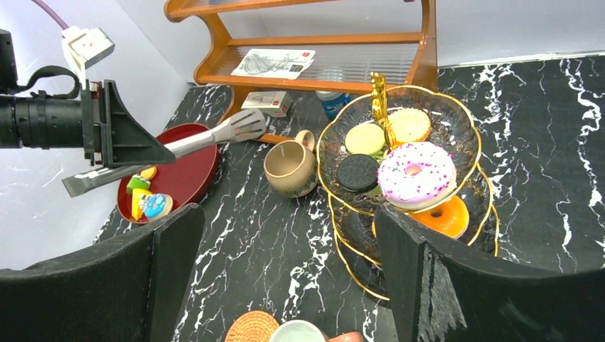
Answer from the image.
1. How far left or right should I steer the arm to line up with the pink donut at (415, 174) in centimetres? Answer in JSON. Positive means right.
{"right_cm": 10.6}
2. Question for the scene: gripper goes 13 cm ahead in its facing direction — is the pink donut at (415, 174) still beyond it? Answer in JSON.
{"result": false}
